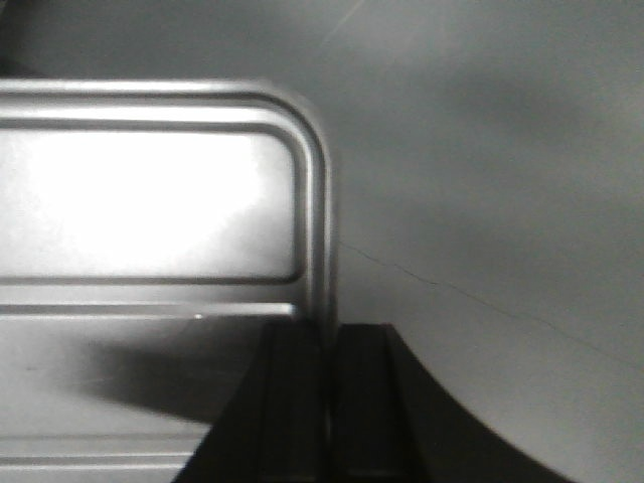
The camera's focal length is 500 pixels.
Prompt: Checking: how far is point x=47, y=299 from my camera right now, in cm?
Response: 11 cm

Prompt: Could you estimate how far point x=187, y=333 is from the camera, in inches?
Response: 5 in

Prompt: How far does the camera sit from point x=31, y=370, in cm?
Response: 12 cm

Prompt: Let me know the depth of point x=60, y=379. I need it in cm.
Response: 12 cm

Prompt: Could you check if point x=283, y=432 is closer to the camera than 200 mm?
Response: Yes

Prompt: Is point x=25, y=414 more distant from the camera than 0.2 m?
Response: No

